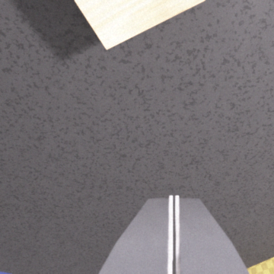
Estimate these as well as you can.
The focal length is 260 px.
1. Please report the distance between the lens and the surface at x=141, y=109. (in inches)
9.2 in
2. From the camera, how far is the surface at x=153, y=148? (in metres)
0.266 m
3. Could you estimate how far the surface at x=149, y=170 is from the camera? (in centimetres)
28.8 cm
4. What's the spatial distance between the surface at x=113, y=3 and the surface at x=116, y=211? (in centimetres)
26.5 cm
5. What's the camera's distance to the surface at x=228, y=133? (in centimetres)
25.1 cm
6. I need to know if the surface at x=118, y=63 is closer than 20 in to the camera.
yes
